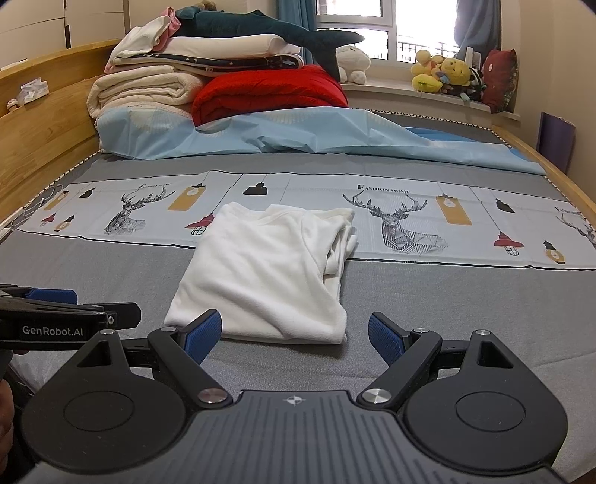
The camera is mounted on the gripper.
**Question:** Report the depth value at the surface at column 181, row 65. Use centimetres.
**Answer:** The camera is 88.1 centimetres from the surface at column 181, row 65.

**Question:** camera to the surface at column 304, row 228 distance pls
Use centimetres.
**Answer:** It's 42.6 centimetres away.

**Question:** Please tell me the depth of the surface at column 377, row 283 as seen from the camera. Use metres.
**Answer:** Depth: 0.396 metres.

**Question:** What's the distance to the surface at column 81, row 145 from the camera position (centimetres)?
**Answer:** The depth is 100.6 centimetres.

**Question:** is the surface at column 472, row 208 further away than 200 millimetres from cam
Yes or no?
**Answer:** Yes.

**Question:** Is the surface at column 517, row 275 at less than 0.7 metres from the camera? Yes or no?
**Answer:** Yes.

